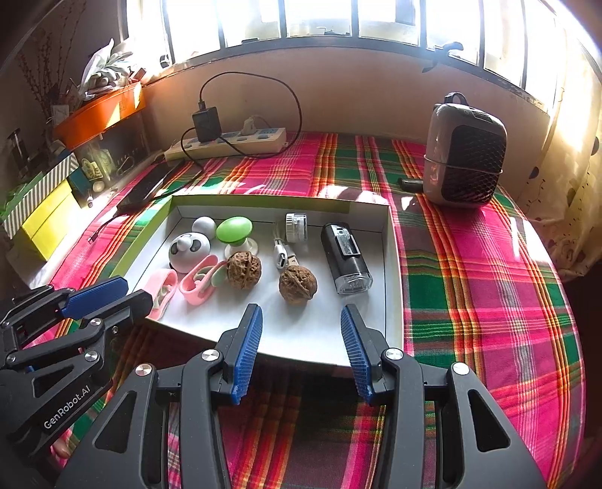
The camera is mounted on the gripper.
Measured from the camera, the spot at pixel (415, 222) sits behind the white cardboard tray @ (391, 285) by 0.072 meters.
The black lamp @ (344, 256) is at a depth of 0.177 meters.
A straight line from the white cardboard tray @ (391, 285) to the black lamp @ (344, 256) would be 0.043 meters long.
The distance of the spot at pixel (198, 140) from the spot at pixel (494, 203) is about 0.553 meters.
Between the spot at pixel (316, 217) and the spot at pixel (198, 140), the one that comes first in depth is the spot at pixel (316, 217).
The camera is separated from the spot at pixel (494, 203) by 0.265 meters.
The estimated depth of the spot at pixel (373, 186) from the camera is 0.289 meters.
The estimated depth of the spot at pixel (413, 219) from the camera is 0.241 meters.
